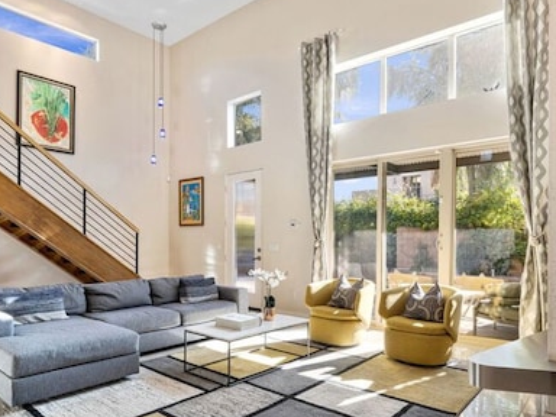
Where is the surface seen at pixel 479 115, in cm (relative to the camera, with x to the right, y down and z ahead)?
(233, -105, 495)

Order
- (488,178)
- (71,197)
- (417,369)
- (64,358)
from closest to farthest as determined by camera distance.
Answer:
(64,358), (417,369), (488,178), (71,197)

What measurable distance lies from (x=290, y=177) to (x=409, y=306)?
3100 mm

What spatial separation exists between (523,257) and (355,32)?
3745 mm

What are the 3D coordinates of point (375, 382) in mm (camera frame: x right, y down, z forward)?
(864, 1553, 3570)

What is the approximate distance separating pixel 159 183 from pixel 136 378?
5631 millimetres

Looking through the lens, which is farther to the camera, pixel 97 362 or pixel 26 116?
pixel 26 116

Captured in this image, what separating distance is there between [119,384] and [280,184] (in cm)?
415

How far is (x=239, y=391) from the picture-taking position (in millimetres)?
3316

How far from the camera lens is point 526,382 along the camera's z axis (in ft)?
8.36

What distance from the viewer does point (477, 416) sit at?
295 centimetres

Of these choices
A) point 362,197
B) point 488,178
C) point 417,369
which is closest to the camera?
point 417,369

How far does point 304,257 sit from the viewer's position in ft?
21.2

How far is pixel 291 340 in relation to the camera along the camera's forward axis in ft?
16.4

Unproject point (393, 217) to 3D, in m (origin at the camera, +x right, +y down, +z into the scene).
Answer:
(1.59, 0.15, 5.78)

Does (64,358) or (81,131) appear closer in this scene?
(64,358)

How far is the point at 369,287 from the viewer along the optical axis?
4.93 meters

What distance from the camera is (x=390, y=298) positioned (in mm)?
4525

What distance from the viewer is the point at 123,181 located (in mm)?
8132

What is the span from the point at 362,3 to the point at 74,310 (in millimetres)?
5497

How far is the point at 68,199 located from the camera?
7218mm

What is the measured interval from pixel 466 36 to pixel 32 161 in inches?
260
